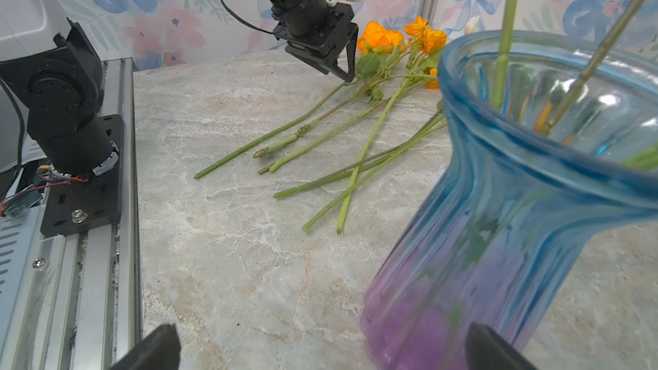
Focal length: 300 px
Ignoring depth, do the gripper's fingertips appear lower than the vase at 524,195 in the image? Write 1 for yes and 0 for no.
1.
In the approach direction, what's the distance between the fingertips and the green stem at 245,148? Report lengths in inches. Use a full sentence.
Measured along the approach axis, the fingertips are short of the green stem at 245,148 by 12.8 in.
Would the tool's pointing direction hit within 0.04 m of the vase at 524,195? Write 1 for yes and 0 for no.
0
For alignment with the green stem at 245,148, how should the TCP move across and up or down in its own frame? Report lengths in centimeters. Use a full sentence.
The alignment correction needed for the green stem at 245,148 in the gripper's own frame is 10.2 cm to the left and 7.9 cm down.
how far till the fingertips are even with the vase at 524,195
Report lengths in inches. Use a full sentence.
Moving straight along its axis, the tool tip reaches the level of the vase at 524,195 after 1.0 in.
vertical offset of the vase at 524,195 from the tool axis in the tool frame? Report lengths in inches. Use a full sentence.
The TCP, moving up or down in the gripper frame to center on the vase at 524,195, needs to go 1.3 in up.
